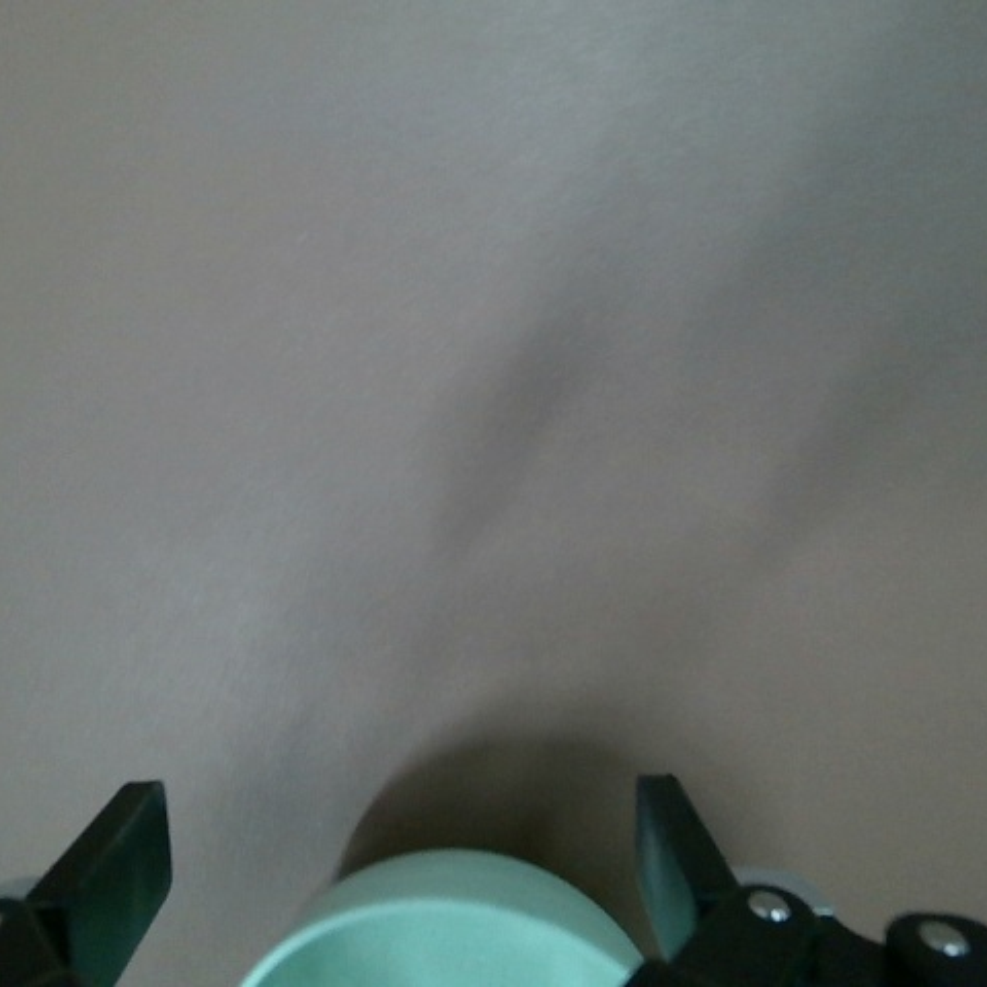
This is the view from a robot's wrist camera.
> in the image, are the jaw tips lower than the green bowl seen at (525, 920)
No.
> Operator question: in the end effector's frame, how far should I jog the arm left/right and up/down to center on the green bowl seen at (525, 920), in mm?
Right 28 millimetres, down 50 millimetres.
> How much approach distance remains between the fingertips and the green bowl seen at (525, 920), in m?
0.029 metres.
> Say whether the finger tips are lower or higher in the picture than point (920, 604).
Lower.
